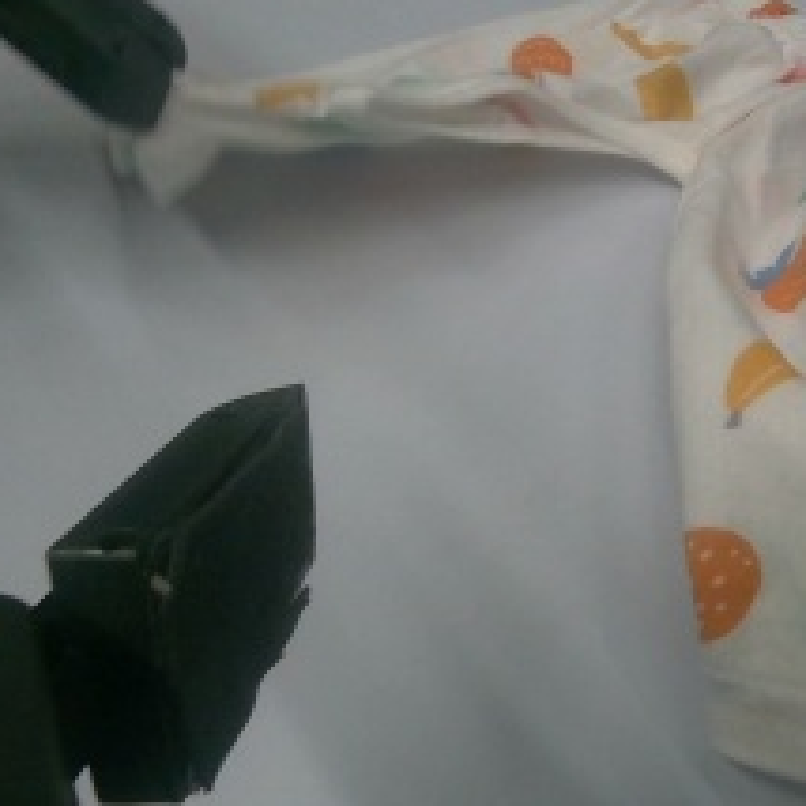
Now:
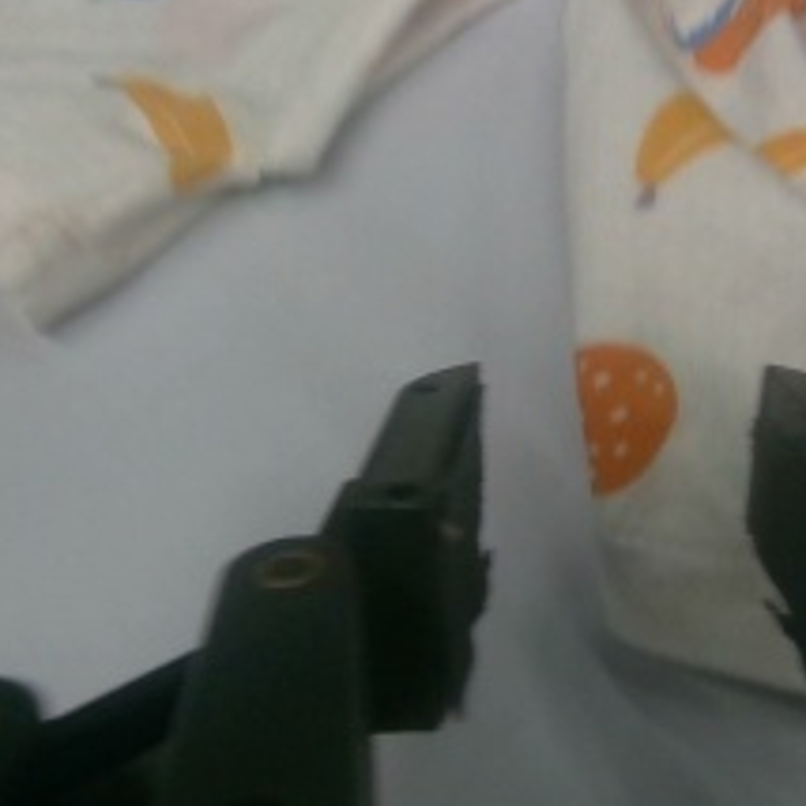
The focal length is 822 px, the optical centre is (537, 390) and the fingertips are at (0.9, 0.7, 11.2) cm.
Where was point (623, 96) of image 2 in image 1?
[714, 342]
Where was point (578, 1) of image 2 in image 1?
[677, 266]
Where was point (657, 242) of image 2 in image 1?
[743, 454]
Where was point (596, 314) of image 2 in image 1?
[699, 506]
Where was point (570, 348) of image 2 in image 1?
[680, 530]
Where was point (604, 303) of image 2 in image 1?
[705, 498]
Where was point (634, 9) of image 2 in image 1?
[719, 270]
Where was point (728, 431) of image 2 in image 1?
[799, 595]
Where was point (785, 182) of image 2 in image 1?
out of view
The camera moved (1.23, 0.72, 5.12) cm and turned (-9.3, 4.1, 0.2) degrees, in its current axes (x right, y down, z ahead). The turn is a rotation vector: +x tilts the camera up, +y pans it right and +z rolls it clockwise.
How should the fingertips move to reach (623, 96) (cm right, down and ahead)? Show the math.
Match in image 1: (714, 342)
Lens distortion: small
Without the rotation = (714, 342) rotated by (9.3, -4.1, -0.2) degrees = (656, 207)
Shift in y = 207 - 96 = 111 px
Pixels from centre = 207 - 390 = -183 px
Depth = (focal length * move down - pixels from centre * move ahead) / shift = (822 * 0.72 - (-183) * 5.12) / 111 = (591.84 - (-936.96)) / 111 = 1528.8 / 111 = 13.8 cm
Right of the camera = (x - centre x) * depth / focal length = (623 - 537) * 13.8 / 822 = 1.4 cm
Down from the camera = (y - centre y) * depth / focal length = (96 - 390) * 13.8 / 822 = -4.9 cm
From the fingertips = (right, down, depth) - fingertips = (1.4, -4.9, 13.8) - (0.9, 0.7, 11.2) = (0.5, -5.6, 2.6) cm
Between the fingers? no
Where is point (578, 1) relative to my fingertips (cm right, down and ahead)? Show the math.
Match in image 1: (677, 266)
Lens distortion: small
Without the rotation = (677, 266) rotated by (9.3, -4.1, -0.2) degrees = (621, 126)
Shift in y = 126 - 1 = 125 px
Pixels from centre = 126 - 390 = -264 px
Depth = (focal length * move down - pixels from centre * move ahead) / shift = (822 * 0.72 - (-264) * 5.12) / 125 = (591.84 - (-1351.68)) / 125 = 1943.52 / 125 = 15.5 cm
Right of the camera = (x - centre x) * depth / focal length = (578 - 537) * 15.5 / 822 = 0.8 cm
Down from the camera = (y - centre y) * depth / focal length = (1 - 390) * 15.5 / 822 = -7.3 cm
From the fingertips = (right, down, depth) - fingertips = (0.8, -7.3, 15.5) - (0.9, 0.7, 11.2) = (-0.1, -8.0, 4.3) cm
Between the fingers? no
